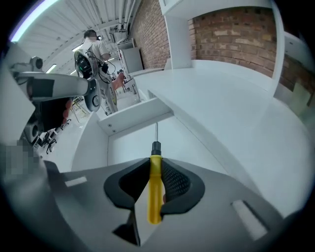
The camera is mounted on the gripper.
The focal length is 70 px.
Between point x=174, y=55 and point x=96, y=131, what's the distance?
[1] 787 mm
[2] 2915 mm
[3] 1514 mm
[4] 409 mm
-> 1
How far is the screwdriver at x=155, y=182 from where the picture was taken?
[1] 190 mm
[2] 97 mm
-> 2
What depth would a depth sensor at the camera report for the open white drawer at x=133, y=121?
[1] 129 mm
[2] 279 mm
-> 2
